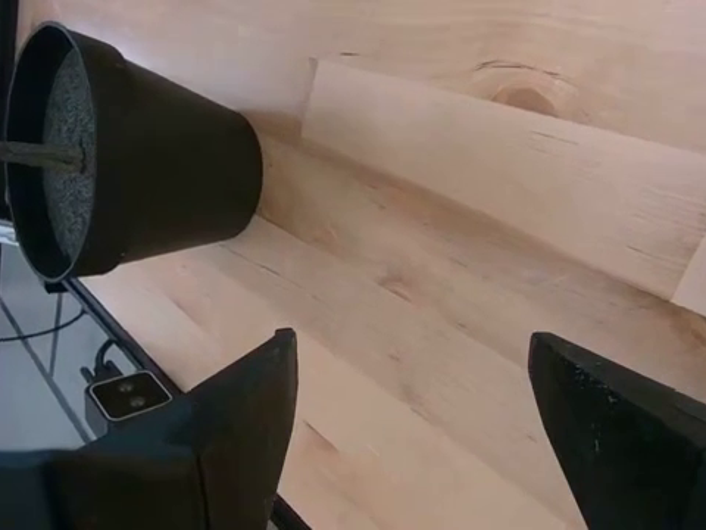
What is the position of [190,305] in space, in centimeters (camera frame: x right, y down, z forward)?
(-11.6, 2.9, 34.7)

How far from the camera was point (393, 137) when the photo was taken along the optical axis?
0.223m

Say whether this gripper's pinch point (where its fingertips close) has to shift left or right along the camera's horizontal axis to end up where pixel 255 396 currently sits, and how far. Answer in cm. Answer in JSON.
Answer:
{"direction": "left", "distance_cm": 3.1}

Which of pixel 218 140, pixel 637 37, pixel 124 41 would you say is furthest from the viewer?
pixel 124 41

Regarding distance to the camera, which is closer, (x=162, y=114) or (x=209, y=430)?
(x=209, y=430)

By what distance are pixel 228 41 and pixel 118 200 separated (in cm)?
14.3

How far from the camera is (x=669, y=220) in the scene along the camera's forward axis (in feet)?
0.497

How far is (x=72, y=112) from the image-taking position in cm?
24.9

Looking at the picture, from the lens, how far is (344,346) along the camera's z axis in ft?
0.818

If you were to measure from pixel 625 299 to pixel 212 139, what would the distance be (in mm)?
209

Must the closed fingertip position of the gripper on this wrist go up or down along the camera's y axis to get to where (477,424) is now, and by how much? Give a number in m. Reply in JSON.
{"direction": "down", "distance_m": 0.049}

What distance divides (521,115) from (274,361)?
0.476 ft

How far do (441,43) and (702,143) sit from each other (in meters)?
0.109

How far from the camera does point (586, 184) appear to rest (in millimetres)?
168

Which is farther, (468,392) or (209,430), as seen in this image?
(468,392)

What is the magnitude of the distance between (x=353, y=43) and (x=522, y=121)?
3.92 inches

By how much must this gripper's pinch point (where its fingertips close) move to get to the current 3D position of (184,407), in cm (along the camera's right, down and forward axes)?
(-4.0, 0.1, -3.8)

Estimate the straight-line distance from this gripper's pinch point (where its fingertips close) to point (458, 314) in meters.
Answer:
0.101

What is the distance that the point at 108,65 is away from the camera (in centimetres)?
21.5

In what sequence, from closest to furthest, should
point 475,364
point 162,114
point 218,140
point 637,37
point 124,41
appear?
point 637,37
point 475,364
point 162,114
point 218,140
point 124,41

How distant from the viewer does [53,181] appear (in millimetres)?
270

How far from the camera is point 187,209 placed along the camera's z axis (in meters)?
0.251

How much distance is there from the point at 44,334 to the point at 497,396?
54.1cm

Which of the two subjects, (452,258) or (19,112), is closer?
(452,258)

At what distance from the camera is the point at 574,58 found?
0.168 meters

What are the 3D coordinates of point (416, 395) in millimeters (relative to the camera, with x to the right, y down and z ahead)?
(30, 61, 221)

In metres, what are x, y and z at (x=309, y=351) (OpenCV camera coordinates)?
(-0.024, 0.048, 0.267)
